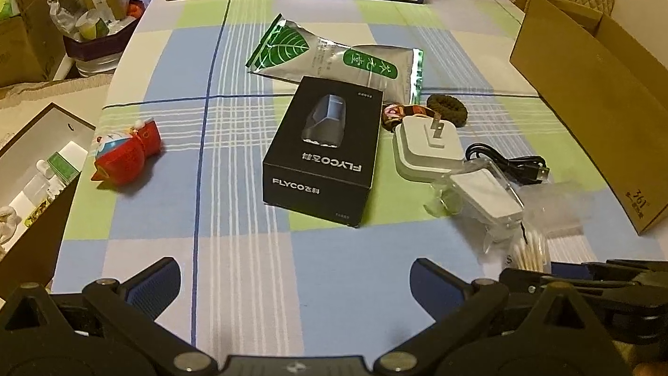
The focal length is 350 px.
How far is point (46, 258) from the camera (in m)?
0.451
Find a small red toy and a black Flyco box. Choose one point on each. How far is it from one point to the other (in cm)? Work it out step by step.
Small red toy: pixel (120, 156), depth ≈ 25.9 cm
Black Flyco box: pixel (322, 150), depth ≈ 25.9 cm
Gap in the image plane ≈ 16.1 cm
Depth gap = 25.9 - 25.9 = 0.0 cm
Distance = sqrt(gap in the image plane^2 + depth gap^2) = sqrt(16.1^2 + 0.0^2) = 16.1 cm
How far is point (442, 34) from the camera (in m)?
0.494
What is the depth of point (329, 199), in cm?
25.5
